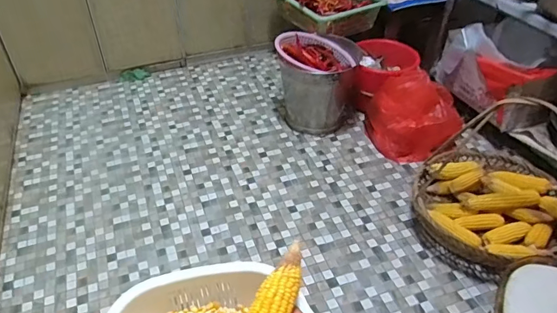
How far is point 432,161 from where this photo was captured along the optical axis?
4.754ft

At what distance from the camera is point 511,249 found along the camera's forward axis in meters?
1.241

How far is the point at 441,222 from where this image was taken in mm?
1271

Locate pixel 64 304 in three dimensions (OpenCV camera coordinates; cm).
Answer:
(-59.3, 40.9, 114.9)

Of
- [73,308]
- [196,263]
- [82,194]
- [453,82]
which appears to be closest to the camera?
[73,308]

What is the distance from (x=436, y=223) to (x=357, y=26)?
884 millimetres

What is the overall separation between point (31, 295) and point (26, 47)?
3.527 ft

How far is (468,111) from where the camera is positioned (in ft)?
5.484

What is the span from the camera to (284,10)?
1822 mm

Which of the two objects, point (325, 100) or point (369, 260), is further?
point (325, 100)

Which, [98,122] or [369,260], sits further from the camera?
[98,122]

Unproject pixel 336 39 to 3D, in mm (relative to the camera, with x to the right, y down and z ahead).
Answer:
(209, -431, 1611)

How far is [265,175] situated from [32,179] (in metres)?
0.841

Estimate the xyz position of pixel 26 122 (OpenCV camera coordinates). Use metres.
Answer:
(-1.046, -0.143, 1.722)

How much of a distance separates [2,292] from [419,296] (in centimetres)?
117.8

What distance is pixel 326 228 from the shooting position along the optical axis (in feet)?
4.558

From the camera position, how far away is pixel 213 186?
150.6cm

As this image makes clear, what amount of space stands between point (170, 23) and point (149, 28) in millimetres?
101

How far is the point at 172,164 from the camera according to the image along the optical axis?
1.570m

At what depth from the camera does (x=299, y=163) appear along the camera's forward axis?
1602 mm

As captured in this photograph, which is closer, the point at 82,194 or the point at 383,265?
the point at 383,265

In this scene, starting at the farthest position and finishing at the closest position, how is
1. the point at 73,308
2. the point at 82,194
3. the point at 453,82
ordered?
the point at 453,82 → the point at 82,194 → the point at 73,308

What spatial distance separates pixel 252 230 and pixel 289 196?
7.41 inches
